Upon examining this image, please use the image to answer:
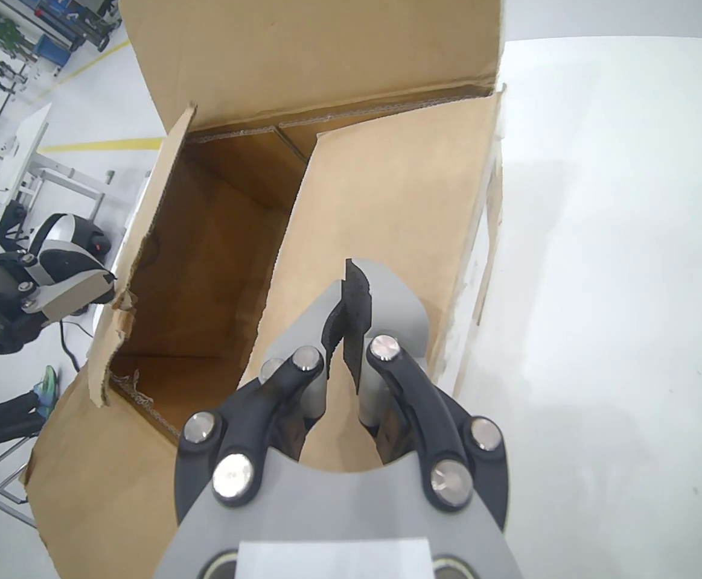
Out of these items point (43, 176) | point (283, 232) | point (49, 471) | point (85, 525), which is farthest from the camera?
point (43, 176)

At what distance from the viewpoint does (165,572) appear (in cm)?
4.5

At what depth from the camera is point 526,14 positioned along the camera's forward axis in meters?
0.963

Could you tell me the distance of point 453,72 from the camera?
13.3cm

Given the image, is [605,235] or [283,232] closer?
[605,235]

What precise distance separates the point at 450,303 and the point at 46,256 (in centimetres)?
30.3

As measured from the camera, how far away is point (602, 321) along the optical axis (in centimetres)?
21.7

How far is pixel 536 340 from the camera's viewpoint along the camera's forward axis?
9.26 inches

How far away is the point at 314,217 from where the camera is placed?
183 mm

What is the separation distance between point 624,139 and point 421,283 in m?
0.262

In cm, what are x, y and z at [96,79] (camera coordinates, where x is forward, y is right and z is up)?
(280.6, -276.4, 226.3)

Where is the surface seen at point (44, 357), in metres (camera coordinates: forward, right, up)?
(1.908, -2.171, -0.490)

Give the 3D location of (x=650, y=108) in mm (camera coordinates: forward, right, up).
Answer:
(223, 265, 159)

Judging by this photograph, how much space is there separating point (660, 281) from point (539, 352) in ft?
0.343

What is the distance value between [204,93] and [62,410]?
0.298 meters

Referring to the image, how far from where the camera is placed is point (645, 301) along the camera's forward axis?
0.676 feet

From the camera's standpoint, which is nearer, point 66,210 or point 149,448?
point 149,448

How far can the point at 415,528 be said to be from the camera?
0.170ft

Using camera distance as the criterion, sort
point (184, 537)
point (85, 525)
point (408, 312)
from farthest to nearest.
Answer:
point (85, 525) → point (408, 312) → point (184, 537)

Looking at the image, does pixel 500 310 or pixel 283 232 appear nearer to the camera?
pixel 500 310

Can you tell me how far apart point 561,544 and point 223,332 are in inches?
15.77

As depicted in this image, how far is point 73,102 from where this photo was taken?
2.944 meters
